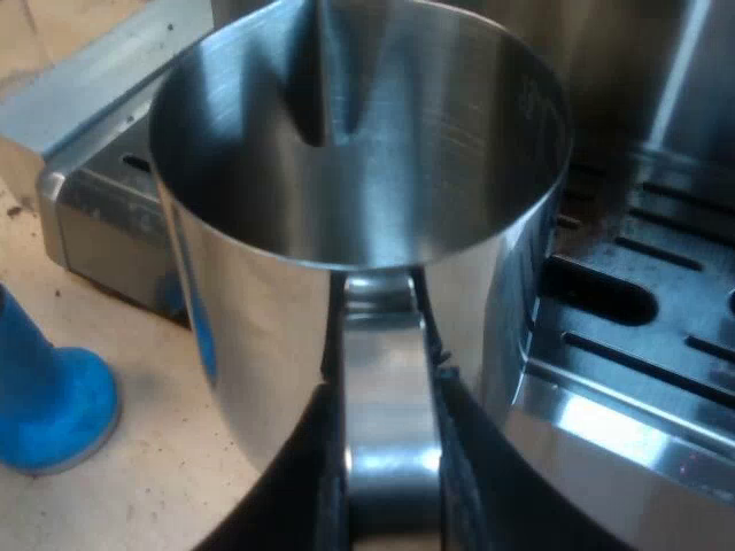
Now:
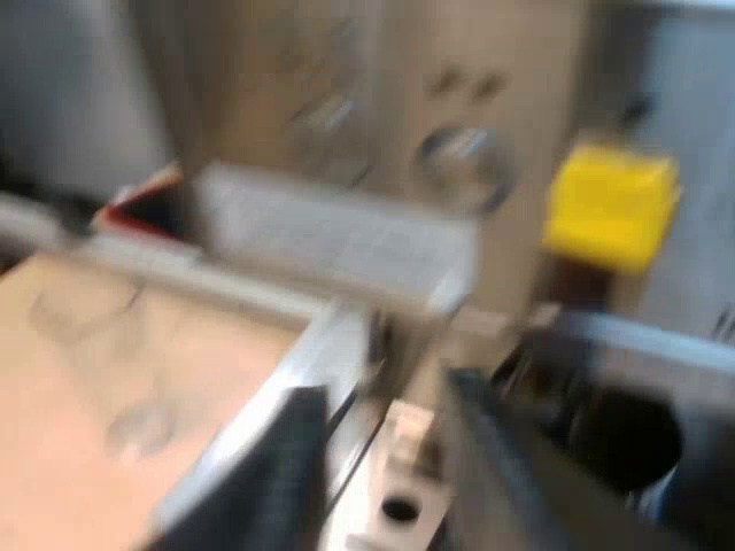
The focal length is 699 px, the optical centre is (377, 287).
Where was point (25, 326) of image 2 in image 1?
out of view
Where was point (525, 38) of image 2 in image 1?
out of view
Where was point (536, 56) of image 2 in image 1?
out of view
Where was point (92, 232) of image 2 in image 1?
out of view
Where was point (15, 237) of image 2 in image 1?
out of view
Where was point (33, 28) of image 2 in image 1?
out of view
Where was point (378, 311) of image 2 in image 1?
out of view
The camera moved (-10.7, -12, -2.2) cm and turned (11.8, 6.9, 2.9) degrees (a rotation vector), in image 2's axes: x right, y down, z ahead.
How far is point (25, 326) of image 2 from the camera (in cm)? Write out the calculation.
Match in image 1: out of view, so can't triangulate
Depth ≈ 52.0 cm
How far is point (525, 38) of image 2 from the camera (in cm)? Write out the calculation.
Match in image 1: out of view, so can't triangulate
Depth ≈ 12.3 cm
